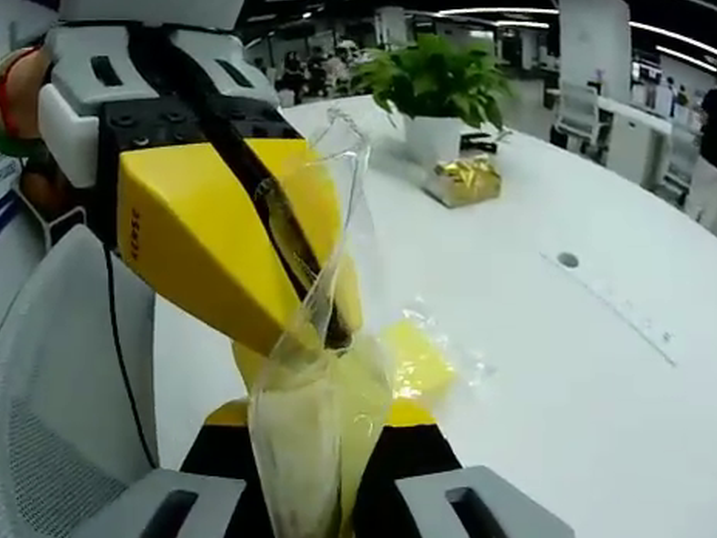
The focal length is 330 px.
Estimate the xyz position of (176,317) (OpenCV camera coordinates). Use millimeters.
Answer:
(-249, 71, 399)

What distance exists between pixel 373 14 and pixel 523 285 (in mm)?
5886

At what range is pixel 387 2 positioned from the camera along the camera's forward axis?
4.191 m

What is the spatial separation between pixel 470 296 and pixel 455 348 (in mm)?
92

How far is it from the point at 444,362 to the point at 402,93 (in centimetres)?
62.6

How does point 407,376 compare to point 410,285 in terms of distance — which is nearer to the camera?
point 407,376

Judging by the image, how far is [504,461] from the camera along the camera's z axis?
23.6cm

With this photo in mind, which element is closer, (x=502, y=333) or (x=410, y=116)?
(x=502, y=333)

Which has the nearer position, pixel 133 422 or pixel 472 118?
pixel 133 422

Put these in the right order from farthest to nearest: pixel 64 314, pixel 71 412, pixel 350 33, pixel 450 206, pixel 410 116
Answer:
pixel 350 33, pixel 410 116, pixel 450 206, pixel 64 314, pixel 71 412

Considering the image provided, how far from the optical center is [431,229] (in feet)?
1.781

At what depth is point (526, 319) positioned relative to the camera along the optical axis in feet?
1.212

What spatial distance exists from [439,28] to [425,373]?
586.3 centimetres

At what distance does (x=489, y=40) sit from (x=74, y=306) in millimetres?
5844

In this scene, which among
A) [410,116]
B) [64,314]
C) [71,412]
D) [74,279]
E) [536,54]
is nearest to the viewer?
[71,412]

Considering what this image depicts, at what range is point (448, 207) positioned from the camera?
0.603 meters

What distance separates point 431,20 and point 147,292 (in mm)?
5872

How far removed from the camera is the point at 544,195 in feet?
2.088

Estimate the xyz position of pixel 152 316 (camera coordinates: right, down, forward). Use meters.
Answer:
(-0.304, 0.075, 0.413)

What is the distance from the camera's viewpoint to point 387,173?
0.749m

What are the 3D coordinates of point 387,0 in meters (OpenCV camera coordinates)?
(0.649, -4.534, 4.172)

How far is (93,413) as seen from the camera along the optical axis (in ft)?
0.764

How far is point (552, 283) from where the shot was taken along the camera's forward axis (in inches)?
16.31
